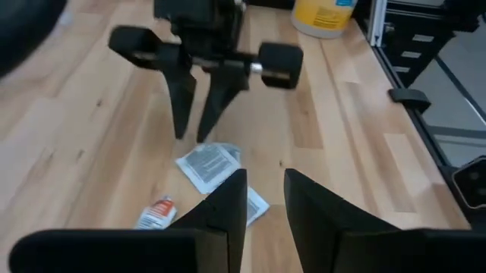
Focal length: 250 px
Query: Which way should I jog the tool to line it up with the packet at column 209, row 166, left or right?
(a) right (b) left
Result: b
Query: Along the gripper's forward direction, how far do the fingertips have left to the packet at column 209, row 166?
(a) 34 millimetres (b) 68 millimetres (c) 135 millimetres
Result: c
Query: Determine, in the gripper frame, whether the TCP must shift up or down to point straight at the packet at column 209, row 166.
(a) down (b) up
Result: a
